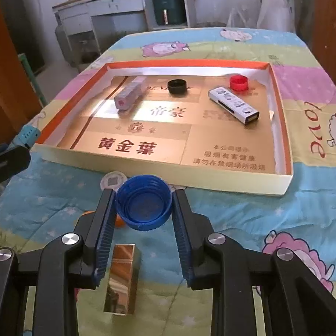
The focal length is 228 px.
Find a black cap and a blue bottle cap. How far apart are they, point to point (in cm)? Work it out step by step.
Black cap: at (177, 87), depth ≈ 33.8 cm
Blue bottle cap: at (143, 202), depth ≈ 12.3 cm
Difference across the image ≈ 12.1 cm
Depth difference = 33.8 - 12.3 = 21.5 cm
Straight-line distance = √(difference across the image² + depth difference²) = √(12.1² + 21.5²) = 24.7 cm
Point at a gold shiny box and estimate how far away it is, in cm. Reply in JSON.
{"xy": [121, 280], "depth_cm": 14.5}
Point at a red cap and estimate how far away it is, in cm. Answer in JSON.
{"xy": [239, 83], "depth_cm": 33.6}
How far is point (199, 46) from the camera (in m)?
0.492
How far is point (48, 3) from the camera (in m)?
2.229
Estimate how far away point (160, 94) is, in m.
0.353
